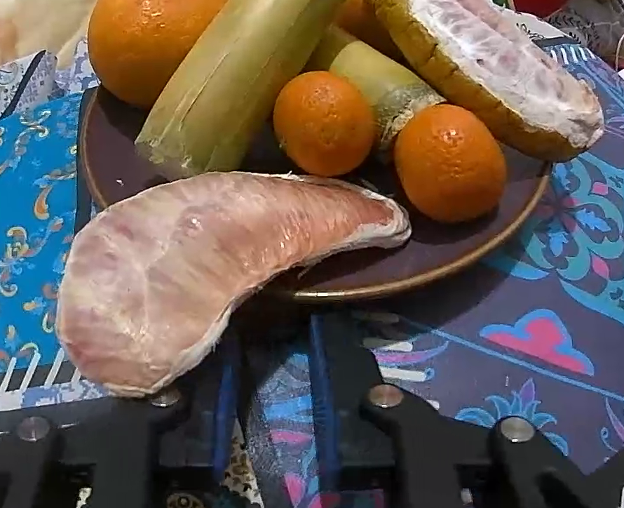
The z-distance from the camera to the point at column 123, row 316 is 3 in.
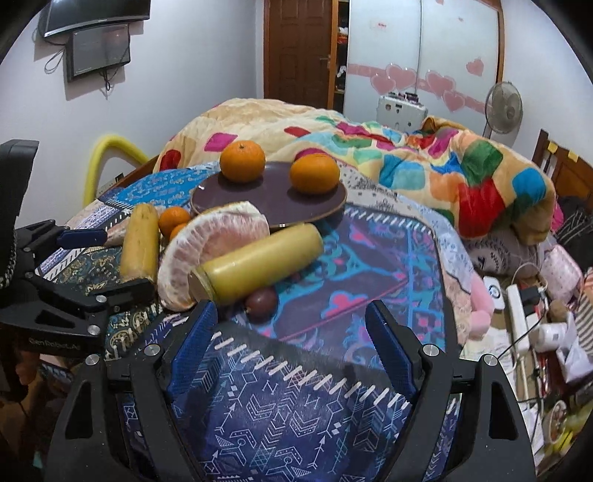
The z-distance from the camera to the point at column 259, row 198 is 12 in.
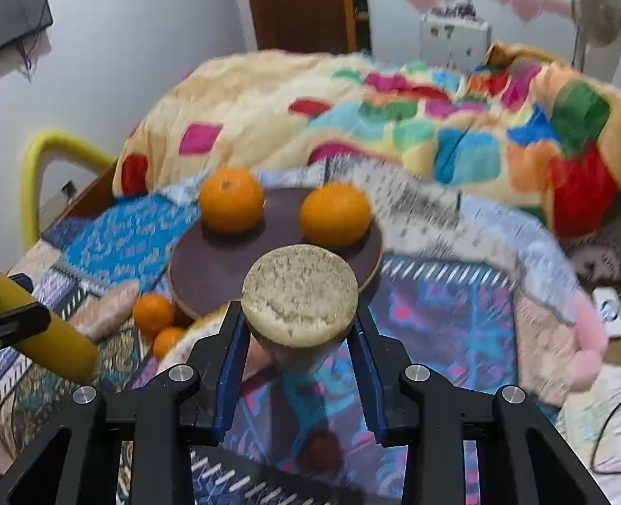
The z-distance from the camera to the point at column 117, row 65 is 48 in.
